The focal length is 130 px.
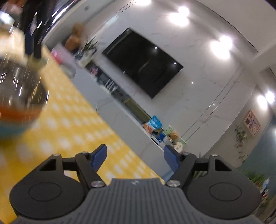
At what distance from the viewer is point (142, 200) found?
0.149 feet

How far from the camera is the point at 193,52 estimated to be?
172.7 centimetres

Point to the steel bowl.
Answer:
(19, 96)

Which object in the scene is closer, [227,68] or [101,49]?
[227,68]

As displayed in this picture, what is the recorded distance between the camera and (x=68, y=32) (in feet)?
6.689

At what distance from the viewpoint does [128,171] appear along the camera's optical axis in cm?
36.7

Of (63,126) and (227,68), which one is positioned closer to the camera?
(63,126)

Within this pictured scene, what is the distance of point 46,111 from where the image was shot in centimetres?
26.9

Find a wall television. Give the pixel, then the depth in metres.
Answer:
(143,62), 1.796 metres

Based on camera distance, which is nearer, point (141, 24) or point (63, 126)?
point (63, 126)

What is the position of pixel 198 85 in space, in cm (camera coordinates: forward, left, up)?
(172.5, -92.0, 45.1)

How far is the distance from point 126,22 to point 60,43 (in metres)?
1.378

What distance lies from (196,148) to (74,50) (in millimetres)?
2760

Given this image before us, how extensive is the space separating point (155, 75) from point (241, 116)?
1.568 m

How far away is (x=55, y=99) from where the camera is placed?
0.346 m

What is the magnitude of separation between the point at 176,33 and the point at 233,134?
1.904m

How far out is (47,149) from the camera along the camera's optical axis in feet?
0.631

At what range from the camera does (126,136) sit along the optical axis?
165.5 cm

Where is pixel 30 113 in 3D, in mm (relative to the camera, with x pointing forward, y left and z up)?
(121, 131, 3)
